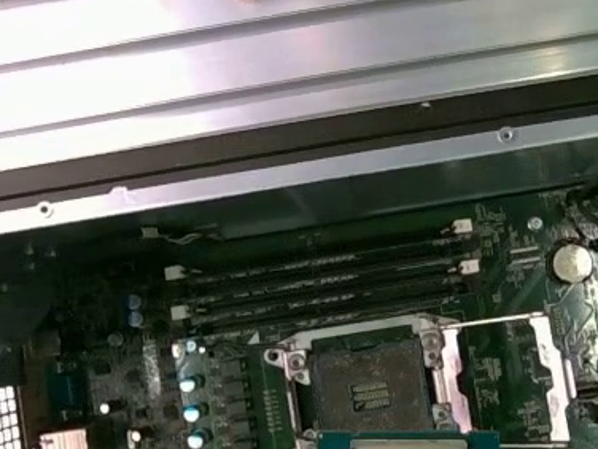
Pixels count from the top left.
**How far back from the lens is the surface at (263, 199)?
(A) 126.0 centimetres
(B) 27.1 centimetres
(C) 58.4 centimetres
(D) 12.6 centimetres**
(B)

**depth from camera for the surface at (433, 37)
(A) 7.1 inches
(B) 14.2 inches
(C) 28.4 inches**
(B)

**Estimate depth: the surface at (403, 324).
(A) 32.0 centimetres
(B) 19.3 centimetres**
(A)

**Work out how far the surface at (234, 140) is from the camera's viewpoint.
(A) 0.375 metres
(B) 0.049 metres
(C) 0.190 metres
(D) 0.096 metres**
(C)

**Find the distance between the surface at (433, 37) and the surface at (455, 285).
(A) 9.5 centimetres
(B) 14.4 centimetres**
(B)

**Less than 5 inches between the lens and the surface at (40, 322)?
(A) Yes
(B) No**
(B)

